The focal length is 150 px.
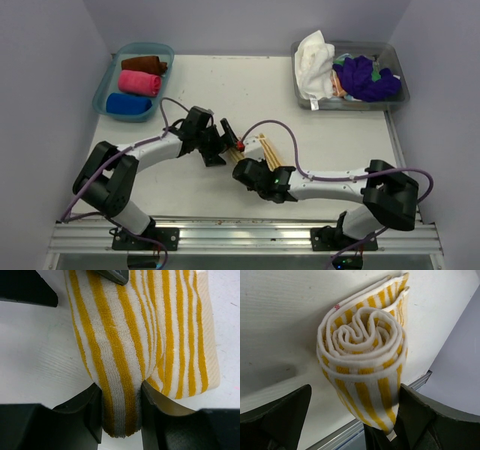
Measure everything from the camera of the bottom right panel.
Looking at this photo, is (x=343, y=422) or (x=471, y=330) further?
(x=471, y=330)

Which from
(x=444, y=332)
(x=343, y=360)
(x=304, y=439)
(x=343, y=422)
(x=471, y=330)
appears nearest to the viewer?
(x=343, y=360)

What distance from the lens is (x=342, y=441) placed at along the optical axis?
361 millimetres

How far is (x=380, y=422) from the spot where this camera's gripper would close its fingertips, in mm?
52

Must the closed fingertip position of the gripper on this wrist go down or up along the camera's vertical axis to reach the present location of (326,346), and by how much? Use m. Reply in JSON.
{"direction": "up", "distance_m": 0.036}

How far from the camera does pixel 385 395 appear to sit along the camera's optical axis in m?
0.127

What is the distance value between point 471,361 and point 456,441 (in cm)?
67.7

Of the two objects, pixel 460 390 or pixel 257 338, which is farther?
pixel 460 390

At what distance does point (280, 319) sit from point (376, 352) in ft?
0.266

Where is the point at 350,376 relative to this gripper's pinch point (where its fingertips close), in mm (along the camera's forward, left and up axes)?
(-39, 1, 13)

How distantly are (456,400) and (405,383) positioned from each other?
352 mm

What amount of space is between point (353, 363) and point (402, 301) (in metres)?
0.146

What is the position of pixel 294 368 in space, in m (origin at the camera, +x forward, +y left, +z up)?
(0.151, 0.070, -0.007)

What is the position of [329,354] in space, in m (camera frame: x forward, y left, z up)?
(0.113, 0.026, 0.005)

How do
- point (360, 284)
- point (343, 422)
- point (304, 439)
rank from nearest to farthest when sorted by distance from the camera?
1. point (360, 284)
2. point (304, 439)
3. point (343, 422)

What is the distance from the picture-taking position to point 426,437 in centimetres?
8.5

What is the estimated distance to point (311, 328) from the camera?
0.139 metres

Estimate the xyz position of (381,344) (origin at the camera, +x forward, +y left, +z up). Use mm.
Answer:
(120, -16, 13)

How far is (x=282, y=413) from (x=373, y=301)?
0.453 feet

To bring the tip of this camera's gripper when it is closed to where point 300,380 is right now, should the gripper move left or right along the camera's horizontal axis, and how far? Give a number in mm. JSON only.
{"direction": "left", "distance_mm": 62}

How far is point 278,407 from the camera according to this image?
0.088 meters

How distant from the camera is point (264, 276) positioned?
95 millimetres

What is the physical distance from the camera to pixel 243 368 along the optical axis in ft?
0.382

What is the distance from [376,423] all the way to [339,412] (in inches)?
5.31

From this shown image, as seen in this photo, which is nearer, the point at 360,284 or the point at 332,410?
the point at 360,284

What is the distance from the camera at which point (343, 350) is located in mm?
117

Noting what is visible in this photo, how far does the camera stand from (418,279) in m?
0.220
